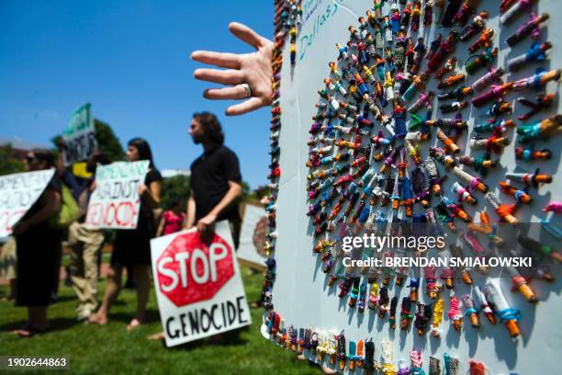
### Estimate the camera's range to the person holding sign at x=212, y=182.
Approximately 14.7 ft

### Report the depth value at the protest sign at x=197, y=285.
Approximately 13.8 ft

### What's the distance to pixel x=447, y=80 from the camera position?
Approximately 6.4 ft

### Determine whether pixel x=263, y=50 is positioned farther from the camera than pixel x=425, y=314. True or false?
True

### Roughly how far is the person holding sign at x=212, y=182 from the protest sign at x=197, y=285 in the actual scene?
Approximately 2.5 ft

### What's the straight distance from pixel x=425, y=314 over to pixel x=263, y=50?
Approximately 5.1 ft

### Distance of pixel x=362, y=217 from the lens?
Approximately 6.9 ft

